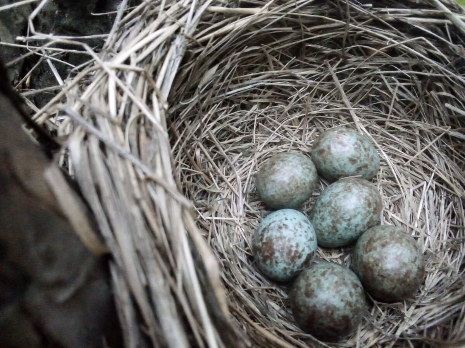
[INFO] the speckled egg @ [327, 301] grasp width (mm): 21
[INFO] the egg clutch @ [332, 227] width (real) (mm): 61
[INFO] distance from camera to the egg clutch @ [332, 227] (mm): 158
